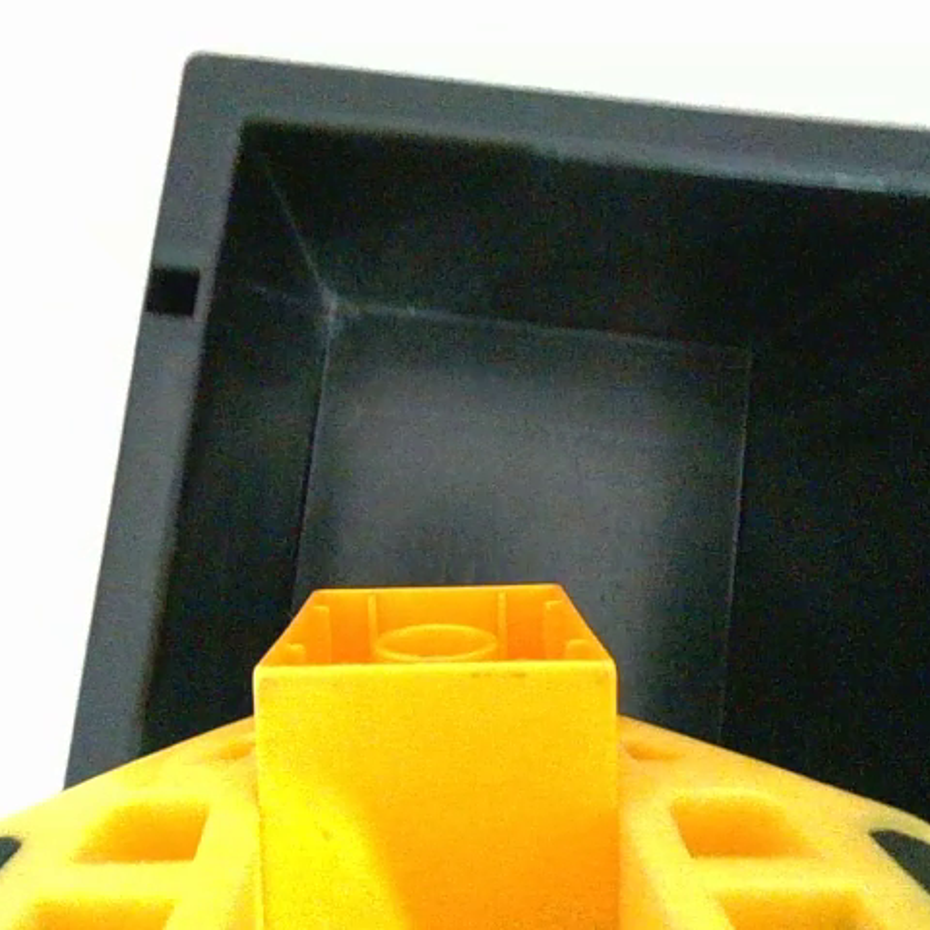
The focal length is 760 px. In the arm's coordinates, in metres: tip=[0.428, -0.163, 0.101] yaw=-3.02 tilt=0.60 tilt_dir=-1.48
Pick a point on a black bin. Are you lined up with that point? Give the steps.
Black bin: pixel (601, 121)
Where the gripper would land if it went straight down: (440, 755)
Error right in the picture ≈ 0.023 m
Error up in the picture ≈ 0.083 m
Picture right, in the arm's axes = (cos(yaw), sin(yaw)) = (cos(-3.02), sin(-3.02)) = (-0.993, -0.121)
Picture up, in the arm's axes = (-sin(yaw), cos(yaw)) = (0.121, -0.993)
Move = error right * picture right + error up * picture up = 0.023 * (-0.993, -0.121) + 0.083 * (0.121, -0.993) = (-0.013, -0.085) m
New position = tip + move = (0.428, -0.163) + (-0.013, -0.085) = (0.415, -0.248) m
Distance to move = sqrt((-0.013)^2 + (-0.085)^2) = 0.086 m
Lined up (within 0.02 m)? 0.086 >= 0.02, so no
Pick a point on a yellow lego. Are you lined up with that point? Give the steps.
Yellow lego: pixel (434, 758)
Where the gripper would land if it went straight down: (440, 755)
Error right in the picture ≈ -0.001 m
Error up in the picture ≈ 0.007 m
Picture right, in the arm's axes = (cos(yaw), sin(yaw)) = (cos(-3.02), sin(-3.02)) = (-0.993, -0.121)
Picture up, in the arm's axes = (-sin(yaw), cos(yaw)) = (0.121, -0.993)
Move = error right * picture right + error up * picture up = -0.001 * (-0.993, -0.121) + 0.007 * (0.121, -0.993) = (0.002, -0.007) m
New position = tip + move = (0.428, -0.163) + (0.002, -0.007) = (0.430, -0.170) m
Distance to move = sqrt(0.002^2 + (-0.007)^2) = 0.007 m
Lined up (within 0.02 m)? 0.007 < 0.02, so yes
